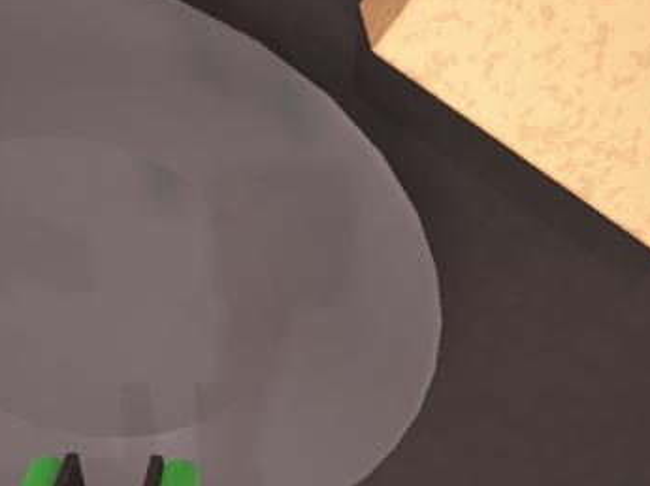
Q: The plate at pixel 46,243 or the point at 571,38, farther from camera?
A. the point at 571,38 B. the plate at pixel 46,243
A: B
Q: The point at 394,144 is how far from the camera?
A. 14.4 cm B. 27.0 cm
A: A
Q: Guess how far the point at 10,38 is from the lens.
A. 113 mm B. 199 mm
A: A
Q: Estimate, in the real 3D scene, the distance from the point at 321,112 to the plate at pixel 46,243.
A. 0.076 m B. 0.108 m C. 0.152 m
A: A
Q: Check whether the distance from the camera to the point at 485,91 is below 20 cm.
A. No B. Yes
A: B
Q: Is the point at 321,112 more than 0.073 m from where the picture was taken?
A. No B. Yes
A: B
